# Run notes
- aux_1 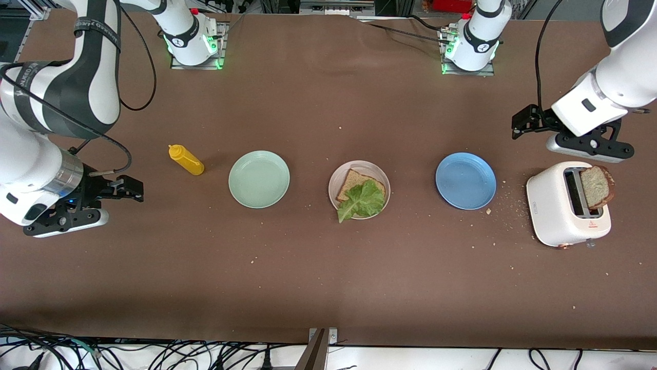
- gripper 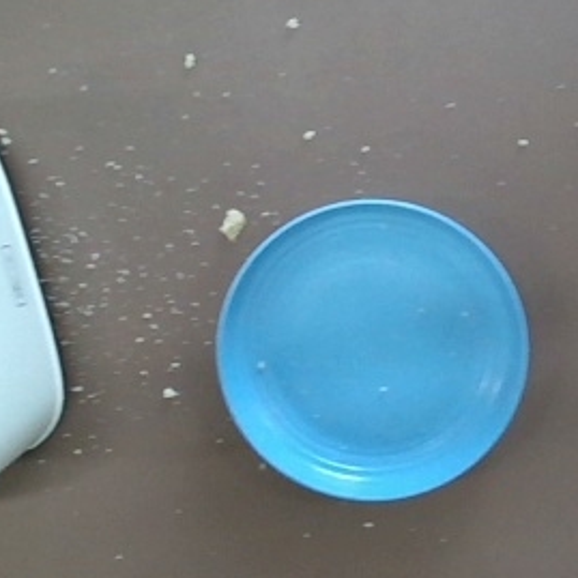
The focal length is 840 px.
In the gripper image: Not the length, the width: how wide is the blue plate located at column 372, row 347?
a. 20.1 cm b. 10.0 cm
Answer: a
